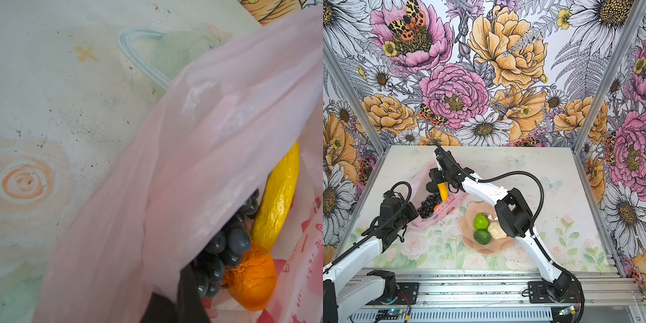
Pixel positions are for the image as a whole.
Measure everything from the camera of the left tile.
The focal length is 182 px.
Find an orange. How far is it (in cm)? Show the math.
Pixel: (251, 280)
Endpoints: (234, 299), (273, 262)
Size in pixels = sqrt((273 - 234)**2 + (299 - 262)**2) = 54 px
Physical size ~ 4.6 cm
Depth = focal length * physical size / size in pixels = 182 * 4.6 / 54 = 15.5 cm
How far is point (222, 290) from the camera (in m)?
0.18
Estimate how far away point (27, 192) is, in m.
0.14
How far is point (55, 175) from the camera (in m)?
0.15
